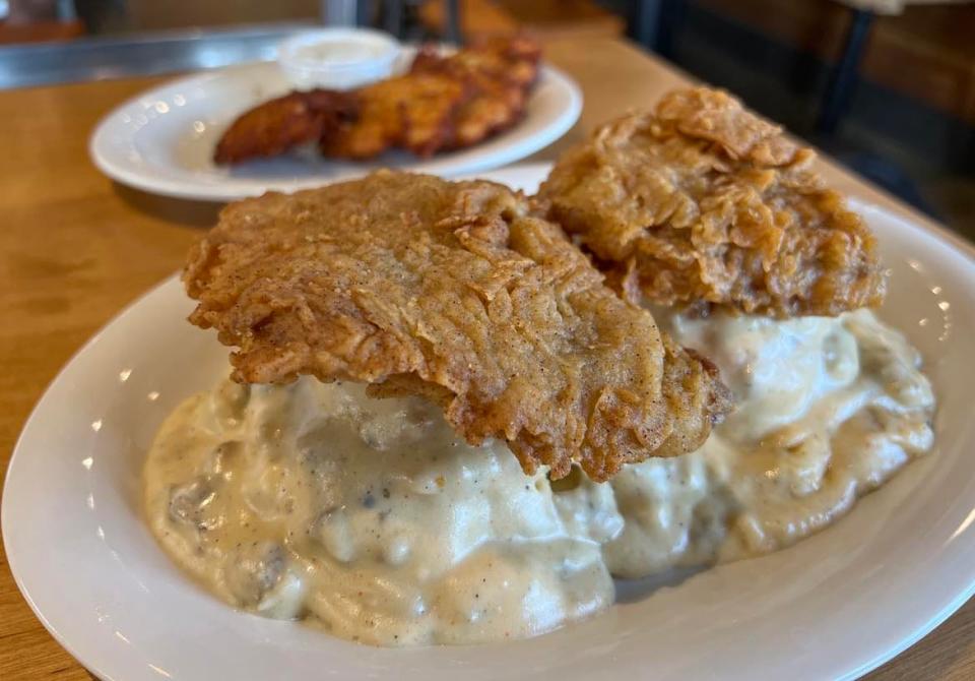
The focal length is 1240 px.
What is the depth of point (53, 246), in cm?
50.4
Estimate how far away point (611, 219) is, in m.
0.384
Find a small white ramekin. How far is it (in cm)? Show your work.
Position in the image: (337, 58)
Edges: (277, 61), (398, 54)
Span in the image = √((398 - 277)² + (61 - 54)²) = 121 px
Actual span ≈ 6.1 cm
Distance from the camera = focal length · actual span / span in the image = 1240 · 6.1 / 121 = 62.5 cm
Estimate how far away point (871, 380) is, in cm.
40.2
